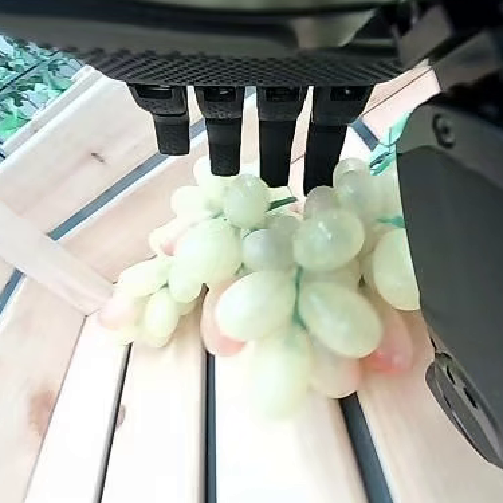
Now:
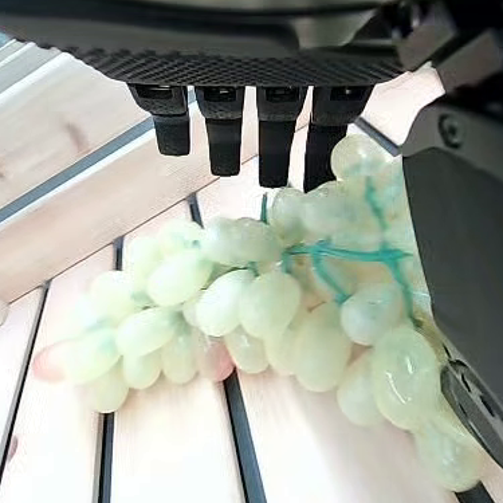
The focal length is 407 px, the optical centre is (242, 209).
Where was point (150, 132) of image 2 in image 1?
hidden
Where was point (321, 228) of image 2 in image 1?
hidden
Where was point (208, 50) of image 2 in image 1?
on the gripper
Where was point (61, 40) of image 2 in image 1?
on the gripper
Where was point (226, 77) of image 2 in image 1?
on the gripper
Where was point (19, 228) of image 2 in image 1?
[119, 210]
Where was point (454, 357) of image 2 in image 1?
on the gripper
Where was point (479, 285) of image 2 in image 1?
on the gripper
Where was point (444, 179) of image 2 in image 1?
on the gripper
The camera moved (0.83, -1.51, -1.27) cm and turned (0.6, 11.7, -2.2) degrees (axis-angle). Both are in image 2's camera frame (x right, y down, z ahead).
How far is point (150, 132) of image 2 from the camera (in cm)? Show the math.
In image 1: hidden, so can't triangulate
Depth ≈ 28.5 cm
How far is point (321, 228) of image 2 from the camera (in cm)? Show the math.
In image 1: hidden, so can't triangulate
Depth ≈ 14.4 cm
